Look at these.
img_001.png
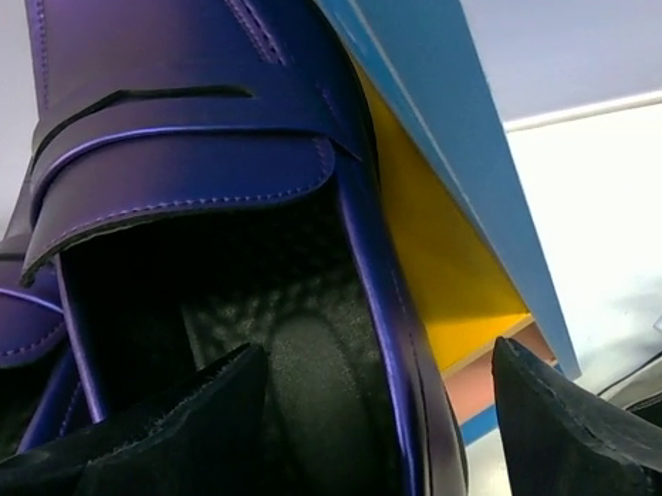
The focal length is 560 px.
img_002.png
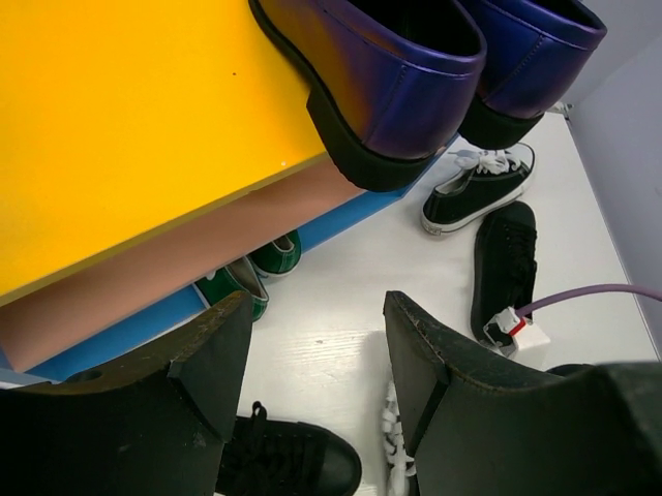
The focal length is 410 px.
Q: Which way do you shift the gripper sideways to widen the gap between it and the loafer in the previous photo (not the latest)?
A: right
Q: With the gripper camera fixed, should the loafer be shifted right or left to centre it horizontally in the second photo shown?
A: left
